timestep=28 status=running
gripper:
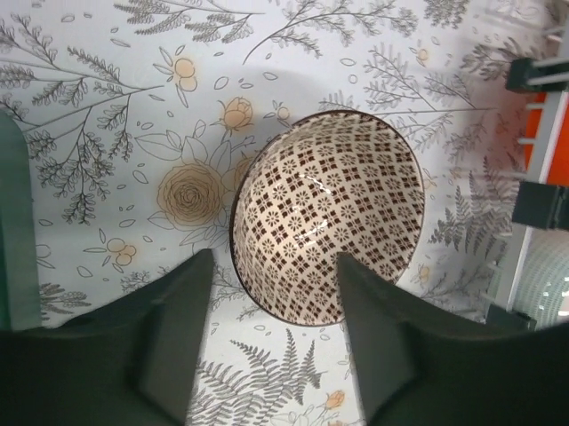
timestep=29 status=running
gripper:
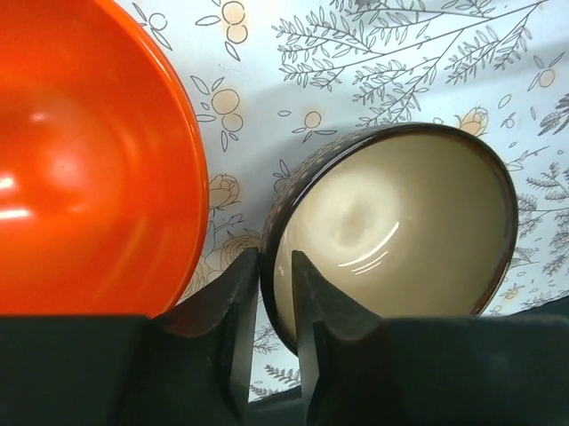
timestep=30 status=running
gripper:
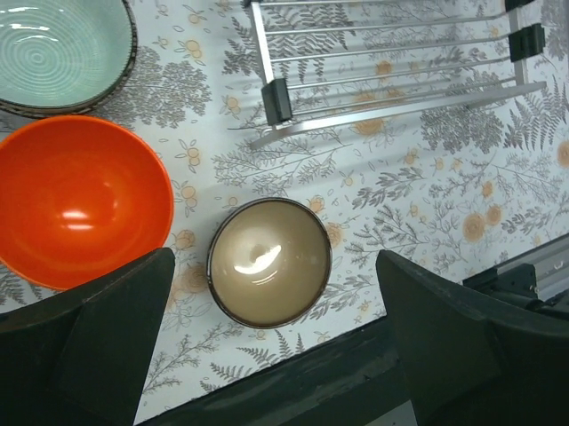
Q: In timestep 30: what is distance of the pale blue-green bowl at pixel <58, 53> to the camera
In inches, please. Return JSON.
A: {"estimate_in": 9.9}
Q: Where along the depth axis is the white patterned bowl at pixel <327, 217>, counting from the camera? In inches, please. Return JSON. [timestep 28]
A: {"estimate_in": 9.3}
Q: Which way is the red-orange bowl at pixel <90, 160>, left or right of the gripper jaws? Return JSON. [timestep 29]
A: {"estimate": "left"}
